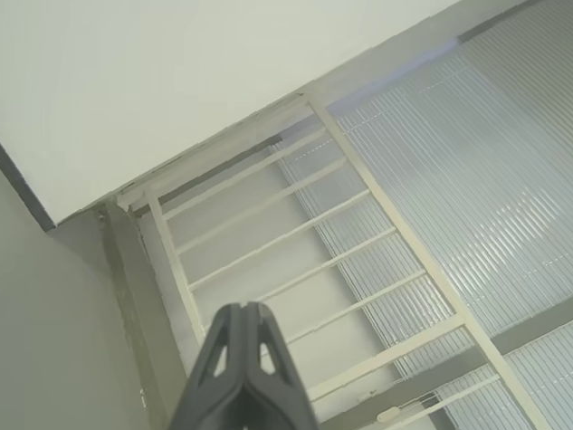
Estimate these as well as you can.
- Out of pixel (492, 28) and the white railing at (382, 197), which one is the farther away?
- pixel (492, 28)
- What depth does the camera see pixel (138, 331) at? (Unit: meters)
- 1.469 meters
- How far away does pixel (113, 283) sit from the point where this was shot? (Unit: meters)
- 1.632 meters
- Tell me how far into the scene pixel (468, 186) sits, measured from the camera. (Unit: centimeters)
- 170.3 centimeters
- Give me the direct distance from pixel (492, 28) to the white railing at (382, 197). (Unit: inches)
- 40.7 inches
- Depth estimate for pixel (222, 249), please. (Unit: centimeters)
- 170.3 centimeters
